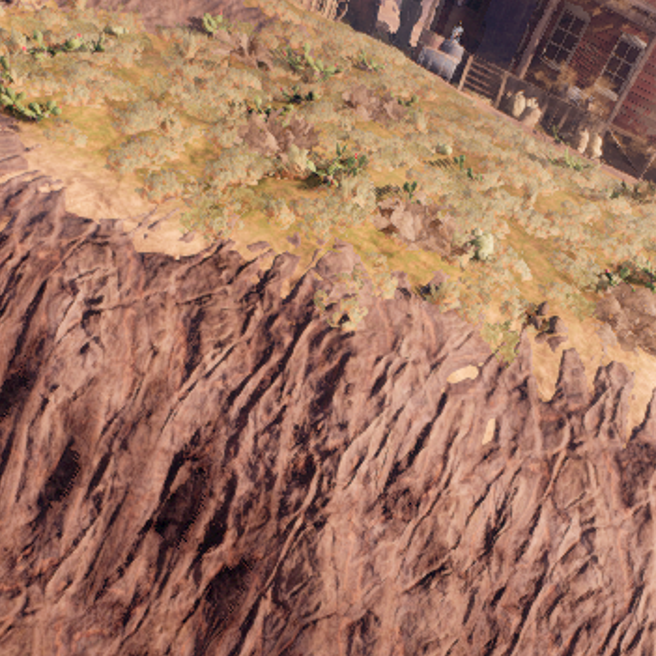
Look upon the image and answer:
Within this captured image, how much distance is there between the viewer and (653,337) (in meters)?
8.63

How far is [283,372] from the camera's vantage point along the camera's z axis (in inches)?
297

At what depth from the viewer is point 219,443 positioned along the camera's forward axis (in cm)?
733

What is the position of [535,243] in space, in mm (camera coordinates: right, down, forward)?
(3670, -1396, 10584)

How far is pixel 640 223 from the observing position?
12048mm

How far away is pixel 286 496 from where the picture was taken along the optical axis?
715 cm

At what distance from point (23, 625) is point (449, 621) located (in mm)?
5228

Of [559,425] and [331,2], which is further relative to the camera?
[331,2]

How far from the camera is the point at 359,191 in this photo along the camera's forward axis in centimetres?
980

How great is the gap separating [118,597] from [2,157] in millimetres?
6145

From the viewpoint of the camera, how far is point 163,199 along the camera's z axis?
29.8ft

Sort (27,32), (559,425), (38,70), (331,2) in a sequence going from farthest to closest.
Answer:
1. (331,2)
2. (27,32)
3. (38,70)
4. (559,425)

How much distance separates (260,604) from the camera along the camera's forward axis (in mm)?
7032

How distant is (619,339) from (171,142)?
758 centimetres

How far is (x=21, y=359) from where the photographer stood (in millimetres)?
7819

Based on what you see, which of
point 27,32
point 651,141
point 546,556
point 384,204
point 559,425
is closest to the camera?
point 546,556

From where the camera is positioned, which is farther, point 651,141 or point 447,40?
point 651,141

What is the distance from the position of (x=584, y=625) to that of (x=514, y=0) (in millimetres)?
26957

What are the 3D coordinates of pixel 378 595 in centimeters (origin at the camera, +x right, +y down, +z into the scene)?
(63, 330, 688)

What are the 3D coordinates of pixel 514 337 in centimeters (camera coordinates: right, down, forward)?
(259, 17, 812)

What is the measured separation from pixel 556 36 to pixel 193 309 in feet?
83.5

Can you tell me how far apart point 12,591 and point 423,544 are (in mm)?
5185

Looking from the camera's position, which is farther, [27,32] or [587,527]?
[27,32]
